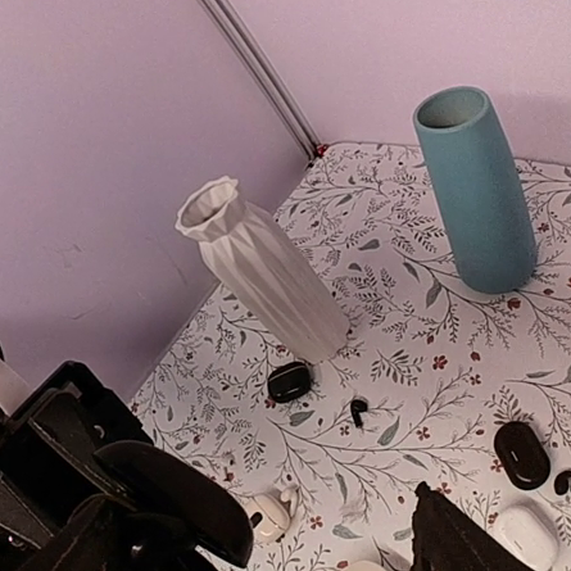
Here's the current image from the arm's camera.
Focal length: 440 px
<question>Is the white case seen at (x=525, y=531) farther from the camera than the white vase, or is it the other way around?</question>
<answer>Checking the white case seen at (x=525, y=531) against the white vase, the farther from the camera turns out to be the white vase.</answer>
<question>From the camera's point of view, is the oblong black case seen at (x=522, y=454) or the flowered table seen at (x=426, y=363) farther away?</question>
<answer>Comparing the flowered table with the oblong black case seen at (x=522, y=454), the object at greater depth is the flowered table.</answer>
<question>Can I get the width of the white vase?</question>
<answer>The width of the white vase is 7.8 cm.</answer>
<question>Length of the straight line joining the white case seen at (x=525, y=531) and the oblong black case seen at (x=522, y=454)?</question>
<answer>Straight-line distance, the white case seen at (x=525, y=531) to the oblong black case seen at (x=522, y=454): 6.8 cm.</answer>
